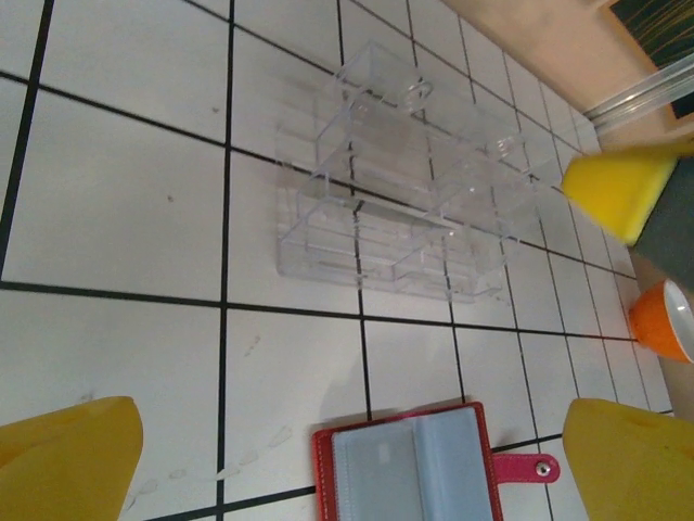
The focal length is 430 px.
What's the range from the camera to the orange bowl at (667, 319)? Report lengths in cm.
55.4
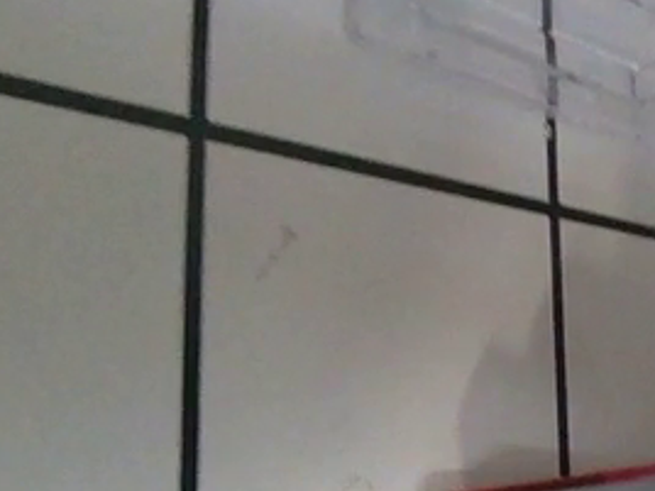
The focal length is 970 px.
What's the range from the camera to the surface at (565, 277)? Report lengths in cm.
24.2
